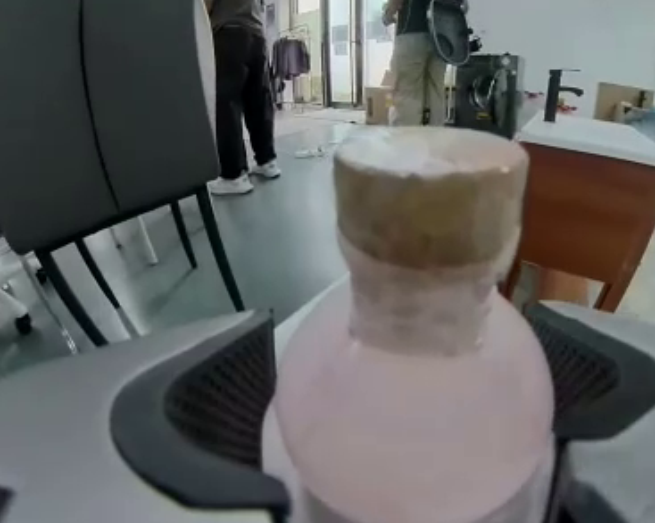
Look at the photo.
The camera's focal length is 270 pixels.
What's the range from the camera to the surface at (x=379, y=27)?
3.03 metres from the camera.
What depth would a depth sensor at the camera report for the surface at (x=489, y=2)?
Its depth is about 1.63 metres.
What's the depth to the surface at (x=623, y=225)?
Estimated at 0.41 metres.
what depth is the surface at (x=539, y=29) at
Close to 1.47 metres.
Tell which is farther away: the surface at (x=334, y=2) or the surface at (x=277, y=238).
It would be the surface at (x=334, y=2).
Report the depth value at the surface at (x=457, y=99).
Looks like 2.07 metres.
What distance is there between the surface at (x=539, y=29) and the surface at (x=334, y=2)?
Somewhere around 3.55 metres.
